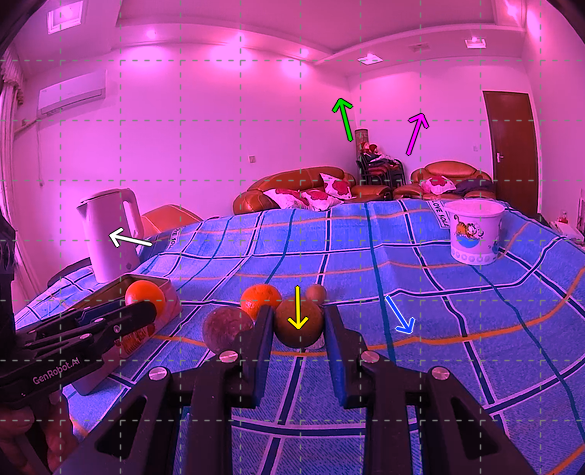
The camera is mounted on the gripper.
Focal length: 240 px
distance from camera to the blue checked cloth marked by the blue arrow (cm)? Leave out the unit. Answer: 18.0
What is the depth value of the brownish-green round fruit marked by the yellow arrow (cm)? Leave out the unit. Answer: 10.6
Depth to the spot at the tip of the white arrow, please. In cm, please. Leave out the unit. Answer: 43.8
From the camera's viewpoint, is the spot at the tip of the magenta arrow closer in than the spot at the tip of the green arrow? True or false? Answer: true
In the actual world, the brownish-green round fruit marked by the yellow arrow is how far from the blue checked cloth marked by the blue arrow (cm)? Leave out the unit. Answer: 13.2
